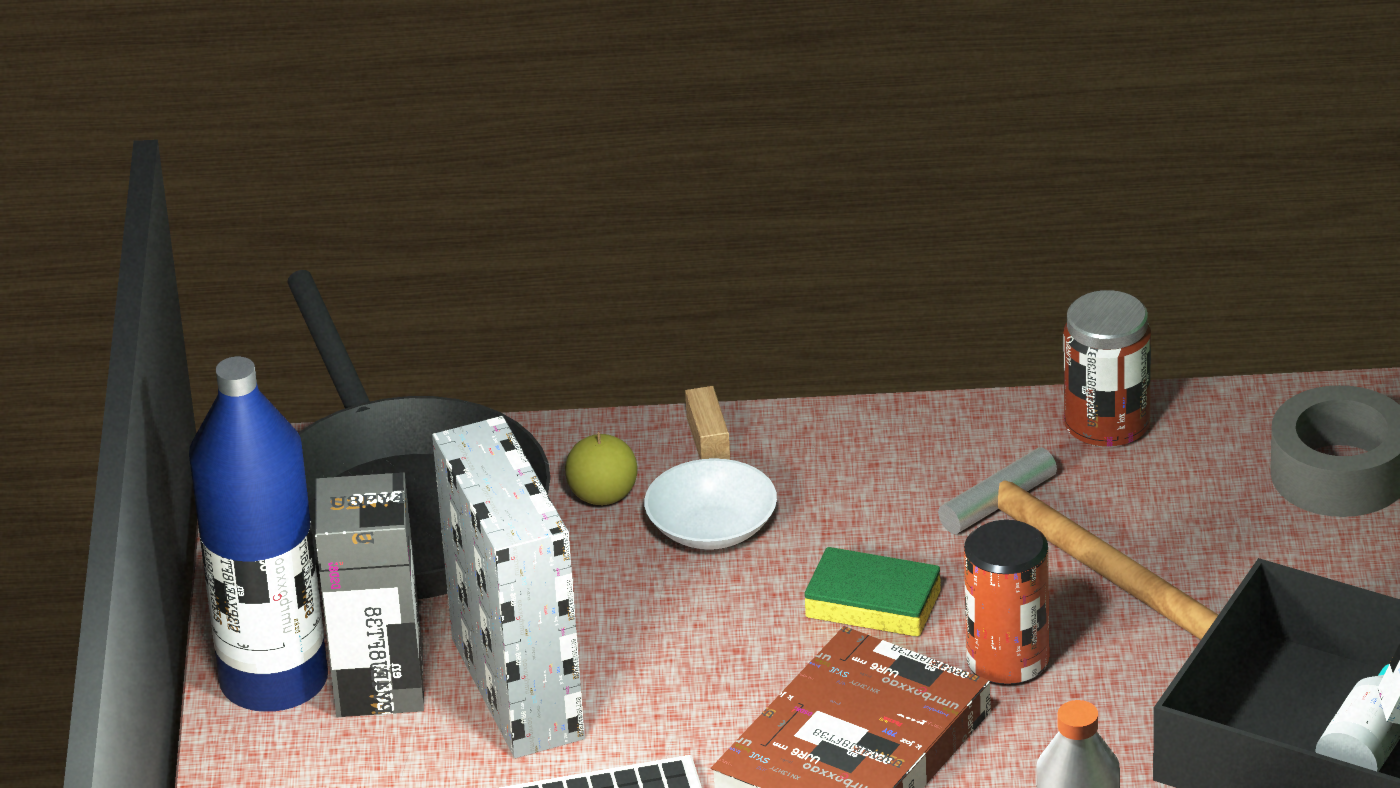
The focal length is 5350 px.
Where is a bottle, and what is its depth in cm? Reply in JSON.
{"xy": [257, 547], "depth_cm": 417.1}
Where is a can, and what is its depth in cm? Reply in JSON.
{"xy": [1007, 601], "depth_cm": 419.9}
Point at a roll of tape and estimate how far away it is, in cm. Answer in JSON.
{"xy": [1337, 474], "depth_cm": 437.9}
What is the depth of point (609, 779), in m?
4.16
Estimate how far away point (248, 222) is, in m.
6.14
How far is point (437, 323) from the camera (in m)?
5.97
